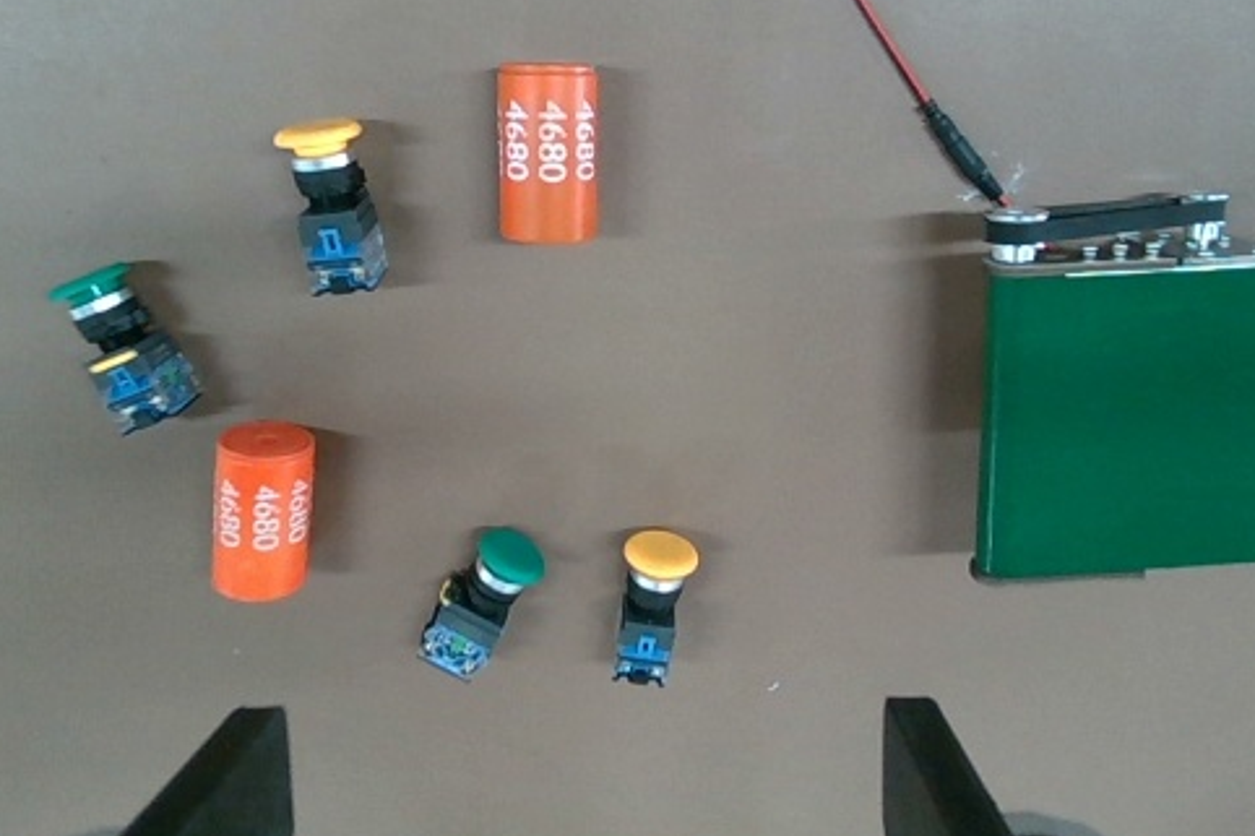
**Find the true width of the orange cylinder at column 548, row 100. [cm] Just the number.**
4.4

**The orange cylinder at column 548, row 100 length? [cm] Just the number.**
7.9

**Camera distance of the green cap at column 511, row 556? [cm] Just the number.**
52.4

**Find the depth of the yellow cap at column 316, row 139. [cm] Just the number.**
44.5

